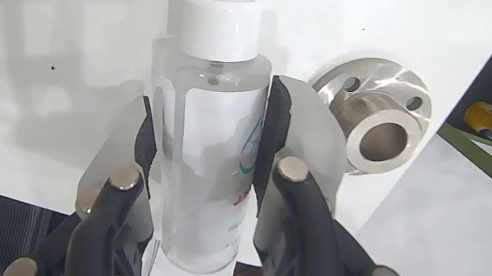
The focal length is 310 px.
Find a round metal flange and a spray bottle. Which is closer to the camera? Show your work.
Round metal flange: pixel (379, 102), depth: about 12.0 cm
Spray bottle: pixel (214, 74), depth: about 9.6 cm
Depths: 9.6 < 12.0
Closer: spray bottle
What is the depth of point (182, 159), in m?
0.106
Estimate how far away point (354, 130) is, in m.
0.119
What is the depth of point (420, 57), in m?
0.128
